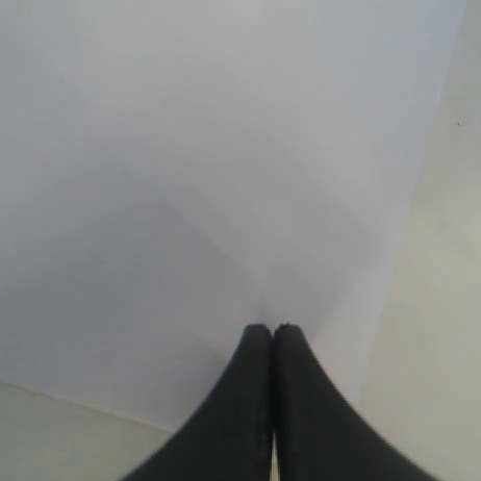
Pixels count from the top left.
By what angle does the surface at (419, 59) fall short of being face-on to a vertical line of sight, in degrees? 0
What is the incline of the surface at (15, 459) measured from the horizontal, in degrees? 0
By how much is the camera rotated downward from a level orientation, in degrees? 60
